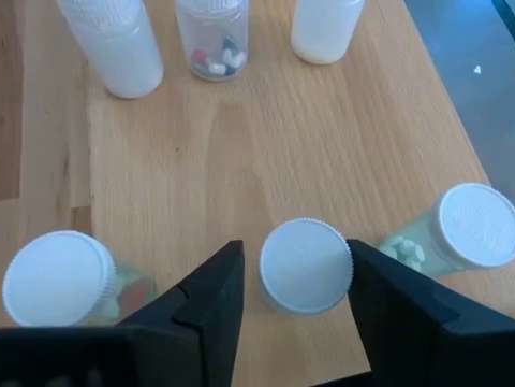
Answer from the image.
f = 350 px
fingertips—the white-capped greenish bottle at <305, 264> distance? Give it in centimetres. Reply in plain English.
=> Straight-line range from the fingertips to the white-capped greenish bottle at <305, 264>: 1.2 centimetres.
